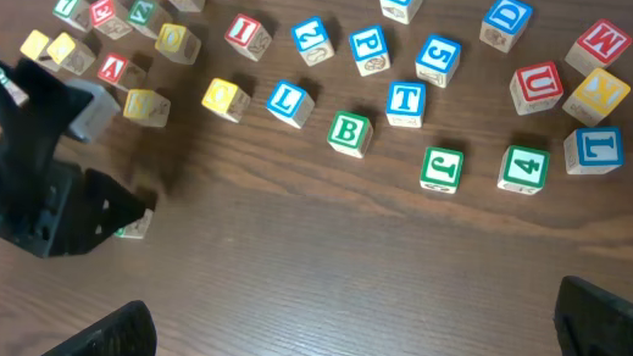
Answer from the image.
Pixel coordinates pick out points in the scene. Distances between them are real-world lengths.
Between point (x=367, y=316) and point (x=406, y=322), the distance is three centimetres.
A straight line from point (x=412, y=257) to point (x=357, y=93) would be sixteen centimetres long.
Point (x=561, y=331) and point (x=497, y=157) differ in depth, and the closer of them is point (x=561, y=331).
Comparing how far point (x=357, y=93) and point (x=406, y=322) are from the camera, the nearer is point (x=406, y=322).
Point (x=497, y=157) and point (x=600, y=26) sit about thirteen centimetres from each other.
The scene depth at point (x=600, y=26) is thirty centimetres.
